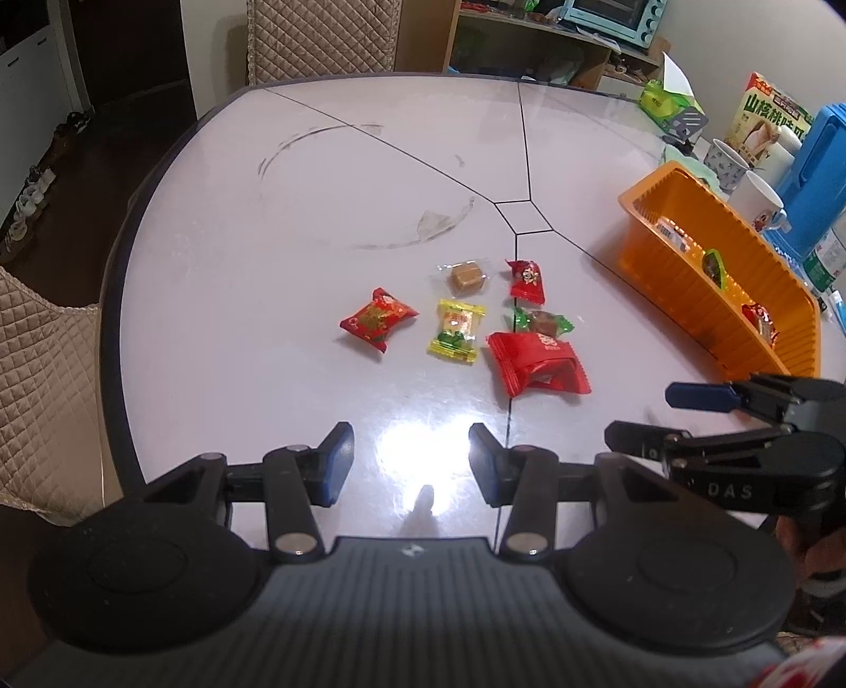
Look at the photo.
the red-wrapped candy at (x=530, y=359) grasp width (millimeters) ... 38
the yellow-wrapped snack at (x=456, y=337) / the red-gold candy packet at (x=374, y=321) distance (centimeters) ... 5.4
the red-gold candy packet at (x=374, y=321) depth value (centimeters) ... 24.8
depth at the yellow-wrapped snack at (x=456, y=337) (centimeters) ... 25.7
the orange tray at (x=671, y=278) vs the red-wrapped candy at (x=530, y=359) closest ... red-wrapped candy
